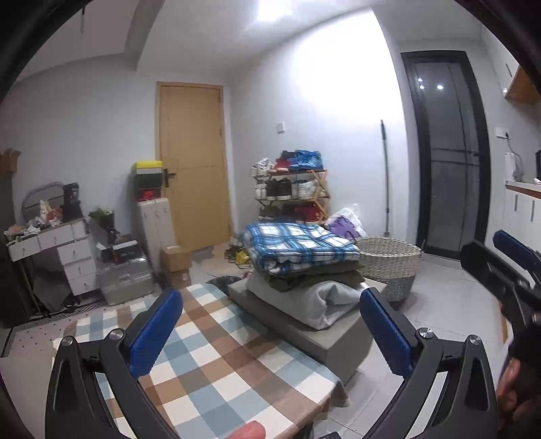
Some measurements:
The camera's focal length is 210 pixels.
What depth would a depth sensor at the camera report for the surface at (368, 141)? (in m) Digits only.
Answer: 1.10
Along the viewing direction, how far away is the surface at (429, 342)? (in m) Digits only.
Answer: 0.06
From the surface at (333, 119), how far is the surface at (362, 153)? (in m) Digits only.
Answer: 0.32
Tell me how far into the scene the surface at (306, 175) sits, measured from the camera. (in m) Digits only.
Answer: 1.33
